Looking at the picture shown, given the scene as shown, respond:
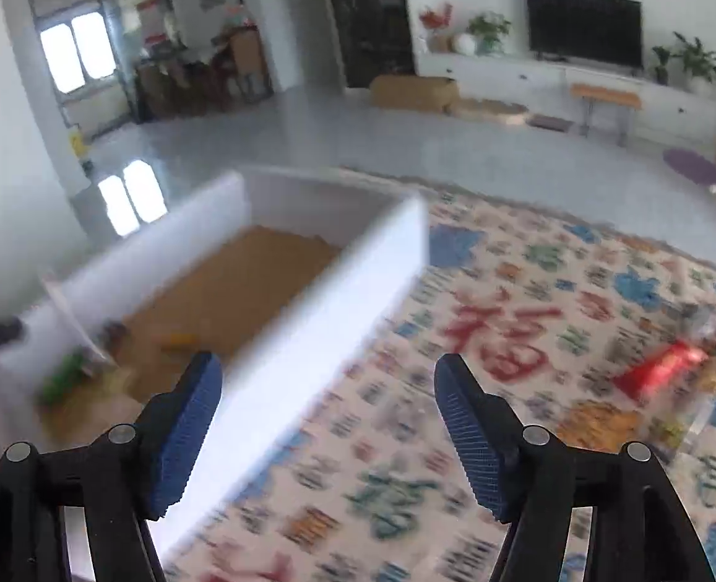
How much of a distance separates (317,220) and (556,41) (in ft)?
8.453

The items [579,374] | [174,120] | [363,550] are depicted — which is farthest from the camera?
[174,120]

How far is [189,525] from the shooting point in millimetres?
244

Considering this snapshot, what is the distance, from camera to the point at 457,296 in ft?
1.360

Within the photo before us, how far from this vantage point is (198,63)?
10.780ft

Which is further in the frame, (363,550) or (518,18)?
(518,18)

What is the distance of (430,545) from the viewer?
227mm

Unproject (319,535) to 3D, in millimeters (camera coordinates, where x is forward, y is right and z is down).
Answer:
(242, -25, 183)

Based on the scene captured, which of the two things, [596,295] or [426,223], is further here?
[426,223]

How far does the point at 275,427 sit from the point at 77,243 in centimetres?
180.7

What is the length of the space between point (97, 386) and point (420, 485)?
359mm

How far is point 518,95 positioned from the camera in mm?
2270

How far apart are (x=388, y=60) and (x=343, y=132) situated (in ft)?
3.203

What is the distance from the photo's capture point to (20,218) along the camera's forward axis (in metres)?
1.188

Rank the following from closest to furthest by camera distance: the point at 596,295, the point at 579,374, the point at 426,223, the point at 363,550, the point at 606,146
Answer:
the point at 363,550 → the point at 579,374 → the point at 596,295 → the point at 426,223 → the point at 606,146

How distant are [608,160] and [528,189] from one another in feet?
2.250

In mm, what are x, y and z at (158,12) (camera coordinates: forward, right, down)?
(3540, -2577, -3649)

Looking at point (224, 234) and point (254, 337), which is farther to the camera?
point (224, 234)

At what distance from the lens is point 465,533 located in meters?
0.229

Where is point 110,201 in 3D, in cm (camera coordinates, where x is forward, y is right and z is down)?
(216.4, -168.3, -58.7)

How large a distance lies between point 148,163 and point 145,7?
9.587 feet

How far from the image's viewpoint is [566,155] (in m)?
1.807

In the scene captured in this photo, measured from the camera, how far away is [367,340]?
384 millimetres
